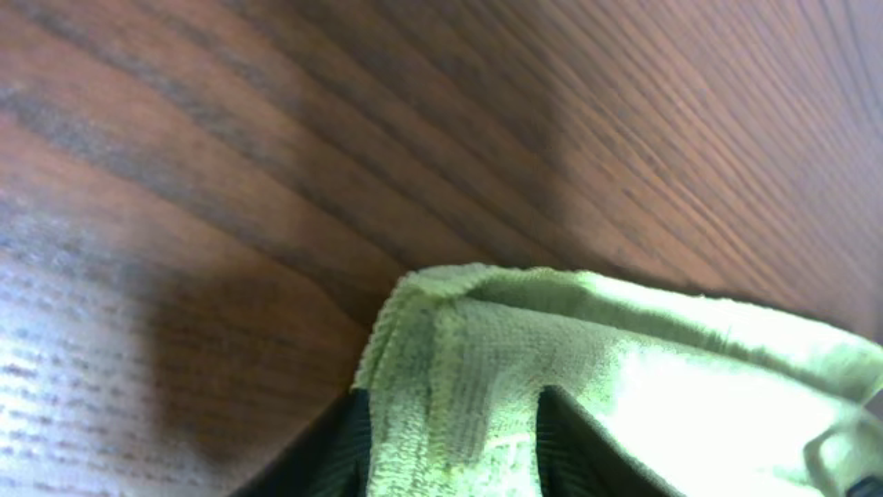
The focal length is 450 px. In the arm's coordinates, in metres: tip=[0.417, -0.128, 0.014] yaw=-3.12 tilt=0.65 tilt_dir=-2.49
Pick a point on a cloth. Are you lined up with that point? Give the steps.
Cloth: at (725, 385)
Where the gripper would land, going straight down: (409, 385)
Gap right in the image ≈ 0.130 m
Gap up in the image ≈ -0.025 m
Image right, in the arm's axes = (cos(yaw), sin(yaw)) = (cos(-3.12), sin(-3.12)) = (-1.000, -0.022)
Image up, in the arm's axes = (-sin(yaw), cos(yaw)) = (0.022, -1.000)
Move = gap right × image right + gap up × image up = 0.130 × (-1.000, -0.022) + (-0.025) × (0.022, -1.000) = (-0.131, 0.022) m
Target = tip + move = (0.417, -0.128) + (-0.131, 0.022) = (0.286, -0.106) m
Distance to move = √((-0.131)² + 0.022²) = 0.133 m
Lined up (within 0.02 m)? 0.133 ≥ 0.02, so no
